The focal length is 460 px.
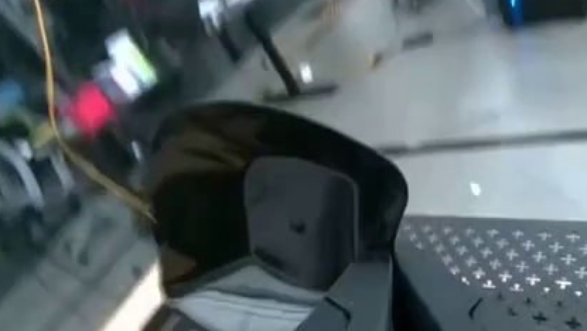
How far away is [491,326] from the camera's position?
61 millimetres

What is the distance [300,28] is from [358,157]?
14.876ft

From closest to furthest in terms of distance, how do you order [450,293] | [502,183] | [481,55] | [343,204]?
1. [450,293]
2. [343,204]
3. [502,183]
4. [481,55]

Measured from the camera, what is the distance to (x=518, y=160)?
1.705 m

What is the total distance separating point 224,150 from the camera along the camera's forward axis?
0.423 ft

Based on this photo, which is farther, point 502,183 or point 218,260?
point 502,183

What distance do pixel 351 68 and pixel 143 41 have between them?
139.5cm

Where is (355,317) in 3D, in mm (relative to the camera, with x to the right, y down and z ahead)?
(9, 22, 66)

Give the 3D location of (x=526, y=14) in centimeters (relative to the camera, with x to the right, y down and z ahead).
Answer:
(129.7, -84.1, 241.8)

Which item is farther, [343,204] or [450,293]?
[343,204]

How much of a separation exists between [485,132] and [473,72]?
572mm

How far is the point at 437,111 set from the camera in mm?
2270

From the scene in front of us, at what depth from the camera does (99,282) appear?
2.706 meters

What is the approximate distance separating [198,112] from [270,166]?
0.96 inches

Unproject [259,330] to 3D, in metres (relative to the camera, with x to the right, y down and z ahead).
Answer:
(-0.010, 0.049, 0.136)

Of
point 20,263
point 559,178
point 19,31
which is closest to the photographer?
point 559,178

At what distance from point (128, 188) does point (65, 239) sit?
1.286 m

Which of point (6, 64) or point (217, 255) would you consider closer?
point (217, 255)

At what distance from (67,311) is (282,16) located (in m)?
3.313

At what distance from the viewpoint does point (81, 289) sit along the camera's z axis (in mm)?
2748

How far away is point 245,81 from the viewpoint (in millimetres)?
3999

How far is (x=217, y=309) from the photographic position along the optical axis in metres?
0.144

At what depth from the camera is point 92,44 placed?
3.473 m
